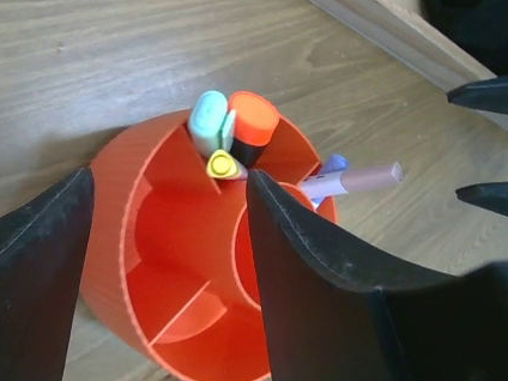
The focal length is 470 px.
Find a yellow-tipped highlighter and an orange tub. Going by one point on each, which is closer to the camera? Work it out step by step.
Yellow-tipped highlighter: at (222, 165), depth: about 20.4 cm
Orange tub: at (168, 279), depth: about 25.2 cm
Comparison: 20.4 < 25.2
Answer: yellow-tipped highlighter
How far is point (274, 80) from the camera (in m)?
0.406
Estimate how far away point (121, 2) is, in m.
0.327
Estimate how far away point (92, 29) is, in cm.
31.4
